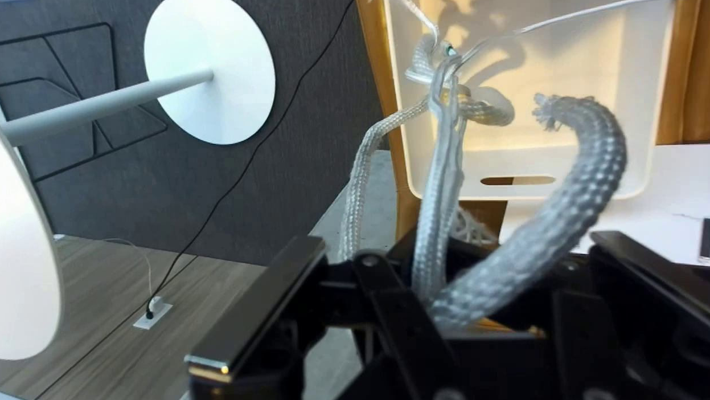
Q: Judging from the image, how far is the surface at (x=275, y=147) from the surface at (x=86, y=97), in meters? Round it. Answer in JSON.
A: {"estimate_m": 1.0}
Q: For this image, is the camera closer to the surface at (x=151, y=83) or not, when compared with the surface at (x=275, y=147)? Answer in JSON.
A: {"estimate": true}
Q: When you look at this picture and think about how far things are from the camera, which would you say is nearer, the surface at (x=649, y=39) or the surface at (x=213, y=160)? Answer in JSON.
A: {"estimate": "surface at (x=649, y=39)"}
